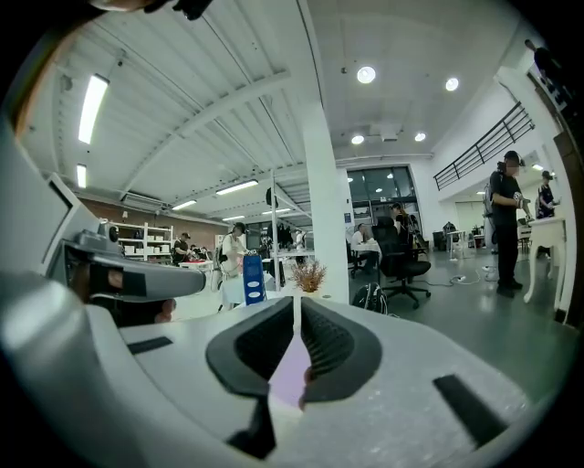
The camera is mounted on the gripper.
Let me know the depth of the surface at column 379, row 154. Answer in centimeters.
549.0 cm
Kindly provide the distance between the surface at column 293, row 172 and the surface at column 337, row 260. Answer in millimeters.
2475 mm
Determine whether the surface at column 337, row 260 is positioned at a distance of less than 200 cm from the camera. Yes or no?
yes
